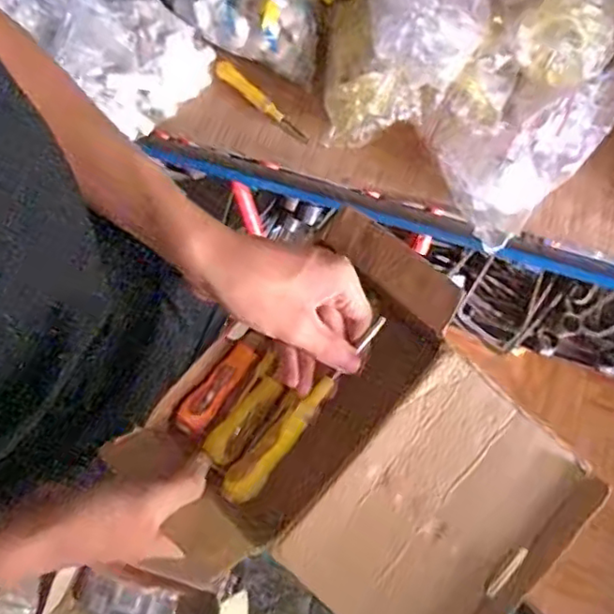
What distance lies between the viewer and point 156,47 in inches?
27.73

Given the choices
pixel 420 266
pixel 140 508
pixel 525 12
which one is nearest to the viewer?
pixel 140 508

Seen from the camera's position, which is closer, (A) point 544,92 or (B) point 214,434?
(B) point 214,434

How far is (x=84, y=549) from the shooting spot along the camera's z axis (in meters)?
0.373

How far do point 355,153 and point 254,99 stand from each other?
14.2 centimetres

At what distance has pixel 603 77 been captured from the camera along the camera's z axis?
2.166ft

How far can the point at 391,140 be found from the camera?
742 mm

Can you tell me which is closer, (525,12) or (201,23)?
(525,12)

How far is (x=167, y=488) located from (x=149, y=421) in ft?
0.228

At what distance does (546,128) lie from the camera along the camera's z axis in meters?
0.662

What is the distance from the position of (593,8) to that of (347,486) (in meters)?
0.537

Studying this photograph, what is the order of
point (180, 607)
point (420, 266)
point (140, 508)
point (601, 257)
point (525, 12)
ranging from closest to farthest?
point (140, 508) → point (420, 266) → point (525, 12) → point (601, 257) → point (180, 607)

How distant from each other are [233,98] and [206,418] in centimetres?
45.2

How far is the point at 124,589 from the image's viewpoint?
1.045 m

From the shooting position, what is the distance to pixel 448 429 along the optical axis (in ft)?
1.346

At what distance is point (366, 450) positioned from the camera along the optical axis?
407 millimetres

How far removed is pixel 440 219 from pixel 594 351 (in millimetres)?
645

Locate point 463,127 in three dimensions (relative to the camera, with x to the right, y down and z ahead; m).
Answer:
(0.177, -0.203, 0.682)

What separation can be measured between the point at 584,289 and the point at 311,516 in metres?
0.954

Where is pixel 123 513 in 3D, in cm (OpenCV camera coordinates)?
(-10.7, 12.0, 37.5)

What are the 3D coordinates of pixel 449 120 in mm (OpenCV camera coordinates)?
(161, -211, 679)

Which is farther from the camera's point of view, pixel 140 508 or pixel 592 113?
pixel 592 113

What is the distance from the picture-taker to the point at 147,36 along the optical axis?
2.302 feet
